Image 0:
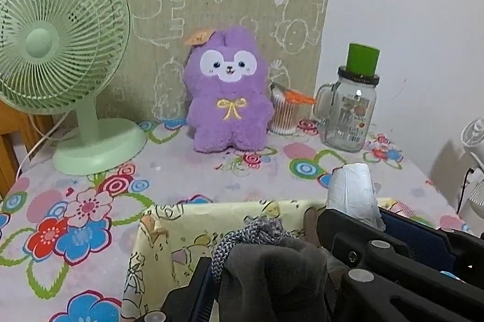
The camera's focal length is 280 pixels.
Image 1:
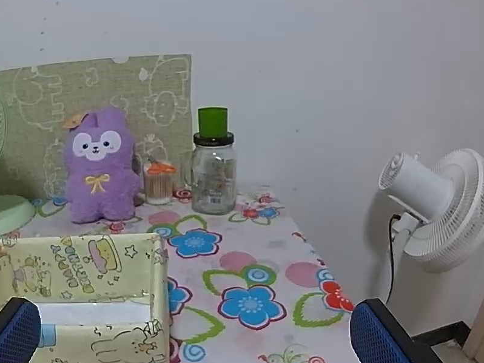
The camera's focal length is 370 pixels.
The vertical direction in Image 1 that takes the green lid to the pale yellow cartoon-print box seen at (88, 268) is down.
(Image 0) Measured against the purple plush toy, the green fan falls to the left in the image.
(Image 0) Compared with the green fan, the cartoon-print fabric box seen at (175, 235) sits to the right in the photo.
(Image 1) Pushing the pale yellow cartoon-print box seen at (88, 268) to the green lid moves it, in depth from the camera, farther
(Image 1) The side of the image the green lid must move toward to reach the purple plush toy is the left.
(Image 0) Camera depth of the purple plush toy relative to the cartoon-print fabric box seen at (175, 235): farther.
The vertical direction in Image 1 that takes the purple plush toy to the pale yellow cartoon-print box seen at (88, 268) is down.
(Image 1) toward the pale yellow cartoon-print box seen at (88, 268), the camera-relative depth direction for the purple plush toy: closer
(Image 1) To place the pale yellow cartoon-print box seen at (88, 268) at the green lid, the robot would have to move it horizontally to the right in the image.
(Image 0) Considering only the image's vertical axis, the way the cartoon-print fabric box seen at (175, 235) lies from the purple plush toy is down.
